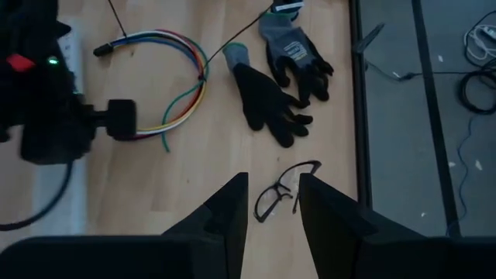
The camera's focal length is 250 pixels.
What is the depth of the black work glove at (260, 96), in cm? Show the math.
Actual size ≈ 8.3 cm
Opposite edges: (244, 113), (274, 83)
Size in the image = √((274 - 244)² + (113 - 83)²) = 42 px
Distance from the camera = focal length × actual size / size in the image = 250 × 8.3 / 42 = 49.4 cm
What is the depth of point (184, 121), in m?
0.493
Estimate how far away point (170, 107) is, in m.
0.495
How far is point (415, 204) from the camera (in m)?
1.395
